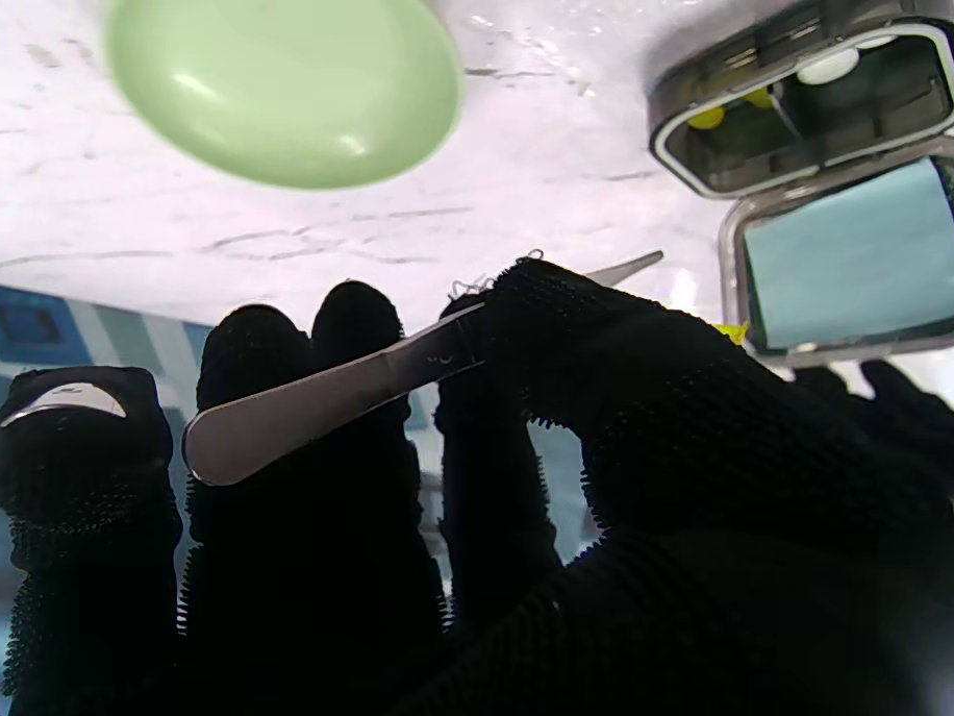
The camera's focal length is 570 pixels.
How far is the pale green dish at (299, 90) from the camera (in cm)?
16.8
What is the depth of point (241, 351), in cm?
10.9
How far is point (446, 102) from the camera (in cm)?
16.8
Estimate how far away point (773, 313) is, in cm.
20.6
